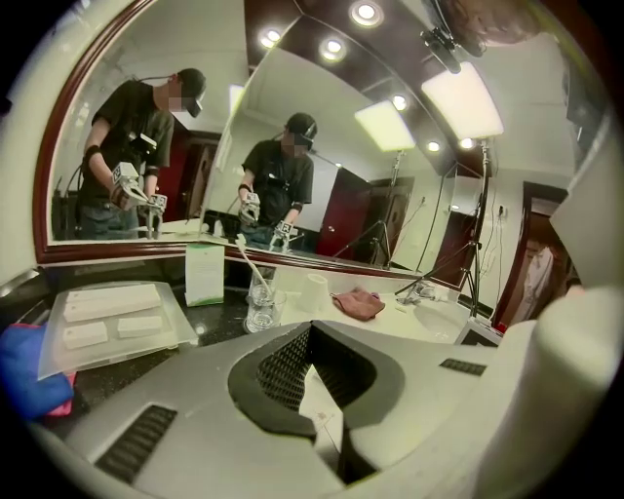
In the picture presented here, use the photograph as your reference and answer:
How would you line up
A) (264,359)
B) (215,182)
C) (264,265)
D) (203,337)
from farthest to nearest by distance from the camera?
(215,182) > (264,265) > (203,337) > (264,359)

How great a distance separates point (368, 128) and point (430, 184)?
107.3 centimetres

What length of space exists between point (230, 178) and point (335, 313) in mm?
1748

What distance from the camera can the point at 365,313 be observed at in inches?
17.66

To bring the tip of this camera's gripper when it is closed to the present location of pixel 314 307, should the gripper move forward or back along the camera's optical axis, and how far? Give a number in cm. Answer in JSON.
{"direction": "forward", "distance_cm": 31.8}

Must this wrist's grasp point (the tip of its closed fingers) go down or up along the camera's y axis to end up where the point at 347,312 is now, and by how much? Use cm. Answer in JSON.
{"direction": "down", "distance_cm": 16.7}

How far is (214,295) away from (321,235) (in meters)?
1.77

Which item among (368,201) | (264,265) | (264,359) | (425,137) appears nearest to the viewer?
(264,359)

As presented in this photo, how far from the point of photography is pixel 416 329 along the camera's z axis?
44.1 cm

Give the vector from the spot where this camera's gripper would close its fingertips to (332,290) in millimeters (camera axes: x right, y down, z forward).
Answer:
(91, 127, 468)

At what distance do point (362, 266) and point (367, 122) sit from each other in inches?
38.94

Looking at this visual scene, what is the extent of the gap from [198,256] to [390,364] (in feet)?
1.26

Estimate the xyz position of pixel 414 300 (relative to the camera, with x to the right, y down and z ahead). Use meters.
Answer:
(0.621, 0.316, 0.721)

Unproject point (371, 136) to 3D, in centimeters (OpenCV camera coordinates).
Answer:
(48.6, -84.6, 92.2)

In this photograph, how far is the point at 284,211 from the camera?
108.3 cm

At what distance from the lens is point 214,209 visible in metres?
1.51

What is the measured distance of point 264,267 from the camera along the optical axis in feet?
1.37

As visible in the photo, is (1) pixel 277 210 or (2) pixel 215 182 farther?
(2) pixel 215 182

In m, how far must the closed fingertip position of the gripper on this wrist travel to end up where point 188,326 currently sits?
0.25

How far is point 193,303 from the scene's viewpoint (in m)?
0.28

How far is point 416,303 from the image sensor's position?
717mm

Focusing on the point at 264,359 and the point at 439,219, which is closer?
the point at 264,359

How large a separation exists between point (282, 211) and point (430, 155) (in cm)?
143.6

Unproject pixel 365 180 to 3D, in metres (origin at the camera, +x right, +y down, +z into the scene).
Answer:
(0.883, -1.035, 2.102)

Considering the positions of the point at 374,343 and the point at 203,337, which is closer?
the point at 374,343

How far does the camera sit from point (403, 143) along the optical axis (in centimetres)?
83.8

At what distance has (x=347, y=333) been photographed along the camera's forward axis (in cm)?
7.7
